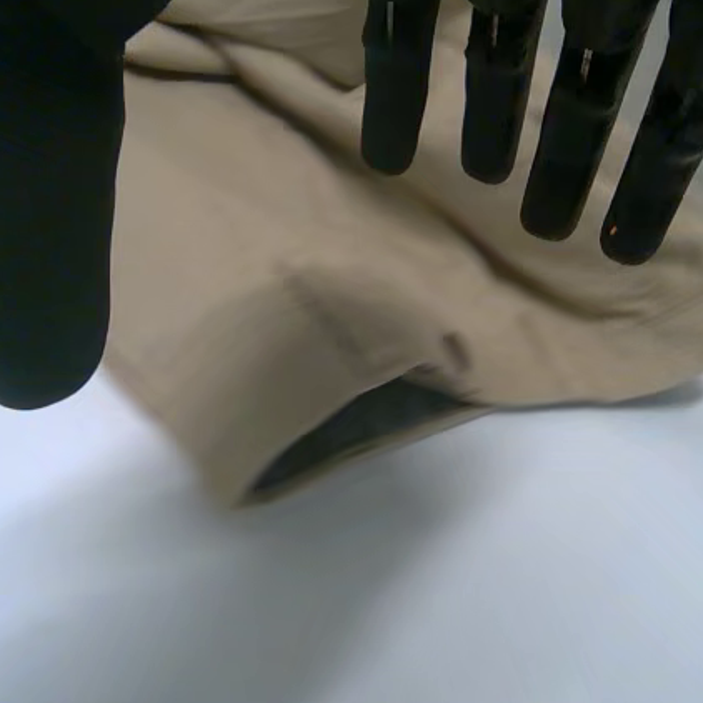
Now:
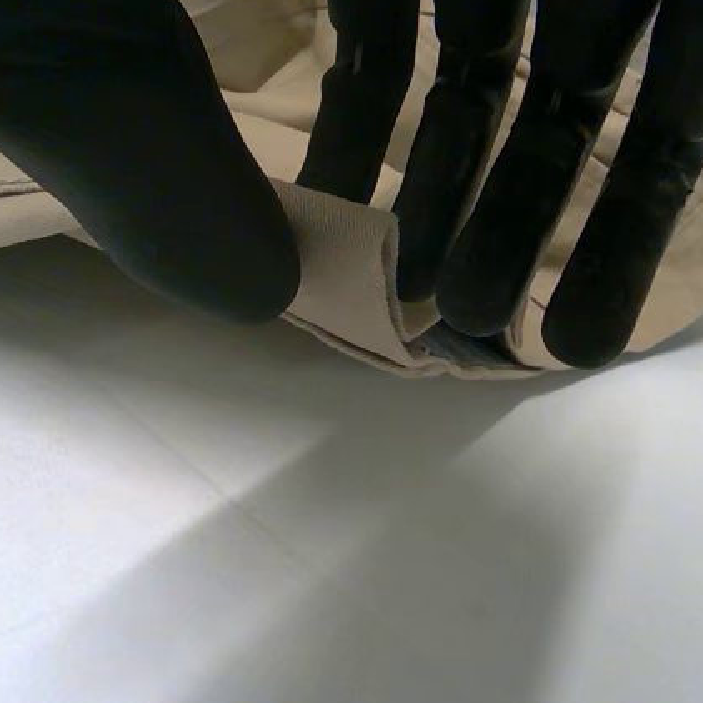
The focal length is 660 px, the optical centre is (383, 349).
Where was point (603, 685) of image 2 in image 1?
[508, 691]
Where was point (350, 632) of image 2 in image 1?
[337, 604]
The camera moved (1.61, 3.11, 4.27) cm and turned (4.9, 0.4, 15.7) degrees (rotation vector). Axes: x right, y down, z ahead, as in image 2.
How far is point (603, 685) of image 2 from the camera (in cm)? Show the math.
Same point in image 1: (508, 691)
Lens distortion: small
With the camera's turn undone = (508, 691) rotated by (-4.9, -0.4, -15.7) degrees = (609, 715)
Disparity in y = 715 - 685 = 30 px
Pixels from centre = 715 - 349 = 366 px
Depth = (focal length * move down - pixels from centre * move ahead) / disparity = (660 * 3.11 - 366 * 4.27) / 30 = (2052.6 - 1562.82) / 30 = 489.78 / 30 = 16.3 cm
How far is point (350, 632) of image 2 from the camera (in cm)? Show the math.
Same point in image 1: (337, 604)
Lens distortion: small
With the camera's turn undone = (337, 604) rotated by (-4.9, -0.4, -15.7) degrees = (412, 674)
Disparity in x = 412 - 350 = 62 px
Pixels from centre = 412 - 383 = 29 px
Depth = (focal length * move right - pixels from centre * move ahead) / disparity = (660 * 1.61 - 29 * 4.27) / 62 = (1062.6 - 123.83) / 62 = 938.77 / 62 = 15.1 cm
